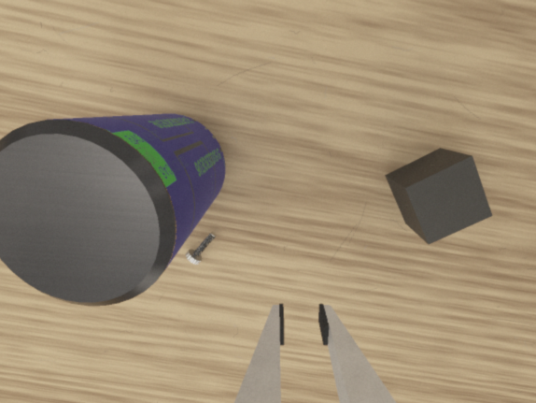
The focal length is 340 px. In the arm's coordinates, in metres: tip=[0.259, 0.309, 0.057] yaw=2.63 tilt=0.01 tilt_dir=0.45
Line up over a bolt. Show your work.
Bolt: at (200, 249)
Where the gripper would land: (290, 219)
Offset right in the picture ≈ -0.064 m
Offset up in the picture ≈ -0.020 m
Picture right, in the arm's axes = (cos(yaw), sin(yaw)) = (cos(2.63), sin(2.63)) = (-0.872, 0.490)
Picture up, in the arm's axes = (-sin(yaw), cos(yaw)) = (-0.490, -0.872)
Move = offset right × picture right + offset up × picture up = -0.064 × (-0.872, 0.490) + (-0.020) × (-0.490, -0.872) = (0.066, -0.014) m
New position = tip + move = (0.259, 0.309) + (0.066, -0.014) = (0.325, 0.295) m
Distance to move = √(0.066² + (-0.014)²) = 0.067 m
Lined up before the move (within 0.02 m)? 0.067 ≥ 0.02, so no
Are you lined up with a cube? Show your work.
Cube: at (439, 194)
Where the gripper would land: (290, 219)
Offset right in the picture ≈ 0.081 m
Offset up in the picture ≈ 0.029 m
Picture right, in the arm's axes = (cos(yaw), sin(yaw)) = (cos(2.63), sin(2.63)) = (-0.872, 0.490)
Picture up, in the arm's axes = (-sin(yaw), cos(yaw)) = (-0.490, -0.872)
Move = offset right × picture right + offset up × picture up = 0.081 × (-0.872, 0.490) + 0.029 × (-0.490, -0.872) = (-0.085, 0.014) m
New position = tip + move = (0.259, 0.309) + (-0.085, 0.014) = (0.174, 0.323) m
Distance to move = √((-0.085)² + 0.014²) = 0.086 m
Lined up (within 0.02 m)? 0.086 ≥ 0.02, so no
